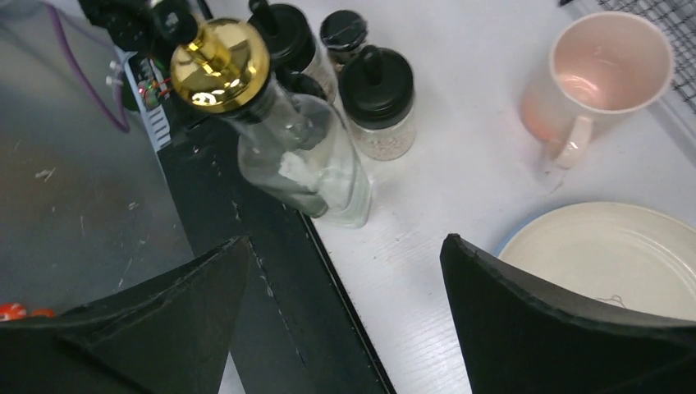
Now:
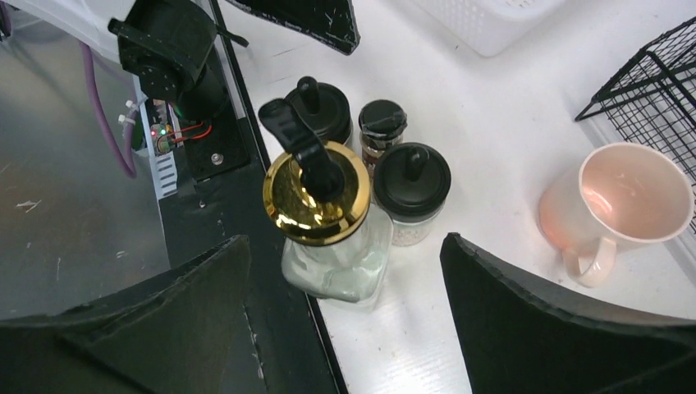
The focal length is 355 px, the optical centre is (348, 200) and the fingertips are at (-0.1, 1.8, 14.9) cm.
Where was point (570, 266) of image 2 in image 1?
[554, 154]
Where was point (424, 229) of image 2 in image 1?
[404, 137]
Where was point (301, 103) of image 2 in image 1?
[260, 26]
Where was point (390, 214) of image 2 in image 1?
[360, 122]
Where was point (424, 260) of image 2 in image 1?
[410, 171]
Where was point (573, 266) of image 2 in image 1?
[554, 153]
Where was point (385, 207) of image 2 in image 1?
[353, 116]
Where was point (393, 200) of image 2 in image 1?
[360, 108]
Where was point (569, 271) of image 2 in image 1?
[551, 157]
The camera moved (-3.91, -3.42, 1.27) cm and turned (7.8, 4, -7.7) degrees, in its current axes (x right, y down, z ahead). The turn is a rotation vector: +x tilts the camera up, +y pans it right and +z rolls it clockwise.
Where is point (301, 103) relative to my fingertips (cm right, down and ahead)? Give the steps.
Match in image 1: (260, 26)
Lens distortion: small
With the camera's turn undone = (260, 26) rotated by (-7.8, -4, 7.7) degrees = (259, 69)
Shift in x = 259 - 301 = -42 px
Pixels from centre = 259 - 348 = -89 px
Depth = (focal length × move right - pixels from centre × move ahead) / shift = (355 × (-3.91) - (-89) × 1.27) / (-42) = (-1388.05 - (-113.03)) / (-42) = -1275.02 / (-42) = 30.4 cm
Right of the camera = (x - centre x) × depth / focal length = (301 - 348) × 30.4 / 355 = -4.0 cm
Down from the camera = (y - centre y) × depth / focal length = (103 - 200) × 30.4 / 355 = -8.3 cm
Offset = (right, down, depth) - fingertips = (-4.0, -8.3, 30.4) - (-0.1, 1.8, 14.9) = (-3.9, -10.1, 15.5) cm
If I closed now, would that point be between the fingertips? no
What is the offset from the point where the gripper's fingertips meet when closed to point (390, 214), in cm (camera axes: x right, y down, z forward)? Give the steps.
Match in image 1: (360, 122)
Lens distortion: small
With the camera's turn undone = (360, 122) rotated by (-7.8, -4, 7.7) degrees = (342, 172)
Shift in x = 342 - 390 = -48 px
Pixels from centre = 342 - 348 = -6 px
Depth = (focal length × move right - pixels from centre × move ahead) / shift = (355 × (-3.91) - (-6) × 1.27) / (-48) = (-1388.05 - (-7.62)) / (-48) = -1380.43 / (-48) = 28.8 cm
Right of the camera = (x - centre x) × depth / focal length = (390 - 348) × 28.8 / 355 = 3.4 cm
Down from the camera = (y - centre y) × depth / focal length = (214 - 200) × 28.8 / 355 = 1.1 cm
Offset = (right, down, depth) - fingertips = (3.4, 1.1, 28.8) - (-0.1, 1.8, 14.9) = (3.5, -0.7, 13.9) cm
If I closed now, would that point be between the fingertips? no
